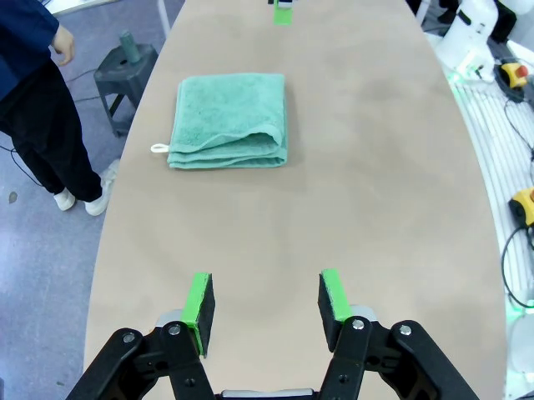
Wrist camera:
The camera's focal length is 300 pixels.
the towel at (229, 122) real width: 7 inches
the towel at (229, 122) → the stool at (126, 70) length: 41 inches
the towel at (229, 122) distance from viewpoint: 17 inches
